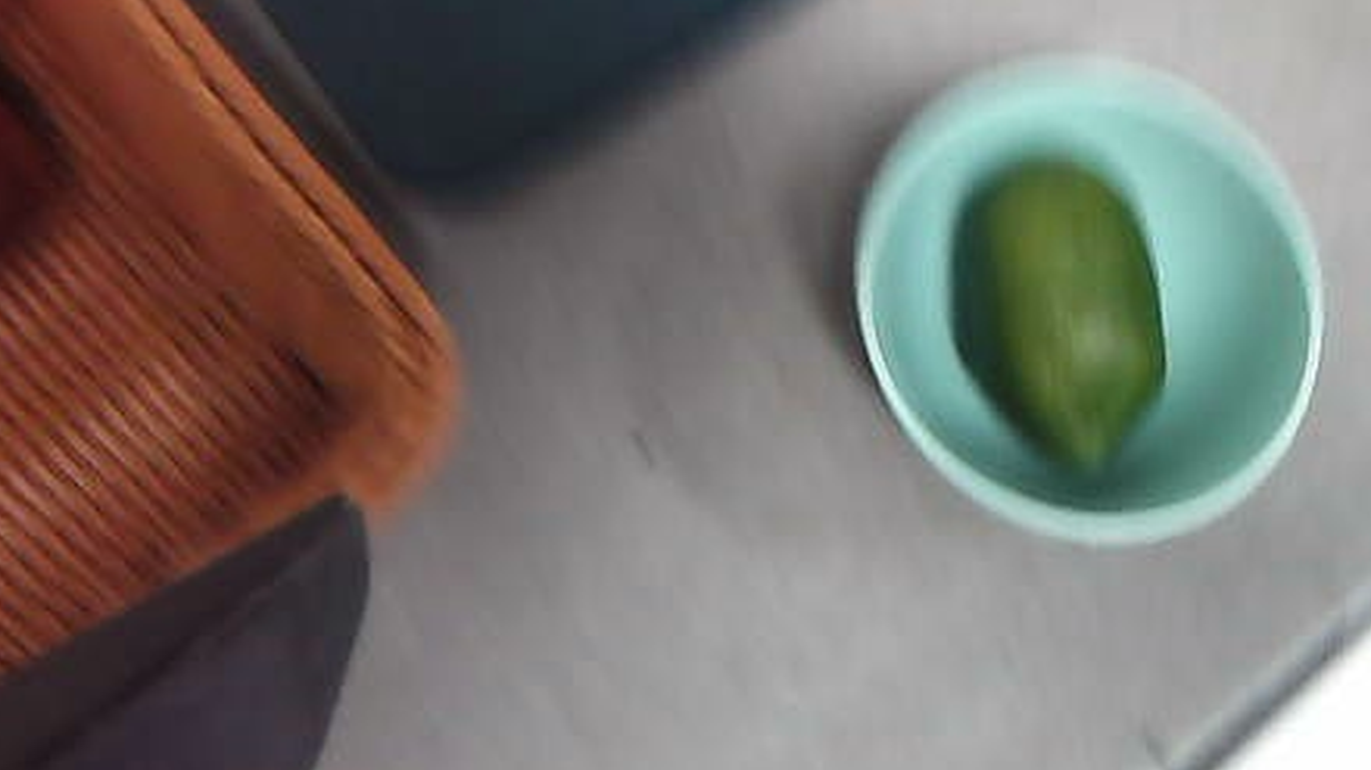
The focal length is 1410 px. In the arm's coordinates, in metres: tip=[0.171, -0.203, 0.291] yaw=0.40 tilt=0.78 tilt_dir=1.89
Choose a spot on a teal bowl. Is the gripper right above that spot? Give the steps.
Teal bowl: at (1229, 235)
Where the gripper would land: (816, 725)
Gap right in the picture ≈ 0.110 m
Gap up in the picture ≈ 0.125 m
Picture right, in the arm's axes = (cos(yaw), sin(yaw)) = (cos(0.40), sin(0.40)) = (0.921, 0.389)
Picture up, in the arm's axes = (-sin(yaw), cos(yaw)) = (-0.389, 0.921)
Move = gap right * picture right + gap up * picture up = 0.110 * (0.921, 0.389) + 0.125 * (-0.389, 0.921) = (0.053, 0.158) m
Goal = tip + move = (0.171, -0.203) + (0.053, 0.158) = (0.224, -0.045) m
Distance to move = sqrt(0.053^2 + 0.158^2) = 0.167 m
Lined up (within 0.02 m)? 0.167 >= 0.02, so no
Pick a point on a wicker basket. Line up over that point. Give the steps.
Wicker basket: at (204, 350)
Where the gripper would land: (816, 725)
Gap right in the picture ≈ -0.168 m
Gap up in the picture ≈ 0.094 m
Picture right, in the arm's axes = (cos(yaw), sin(yaw)) = (cos(0.40), sin(0.40)) = (0.921, 0.389)
Picture up, in the arm's axes = (-sin(yaw), cos(yaw)) = (-0.389, 0.921)
Move = gap right * picture right + gap up * picture up = -0.168 * (0.921, 0.389) + 0.094 * (-0.389, 0.921) = (-0.191, 0.021) m
Goal = tip + move = (0.171, -0.203) + (-0.191, 0.021) = (-0.020, -0.182) m
Distance to move = sqrt((-0.191)^2 + 0.021^2) = 0.192 m
Lined up before moving (within 0.02 m)? 0.192 >= 0.02, so no
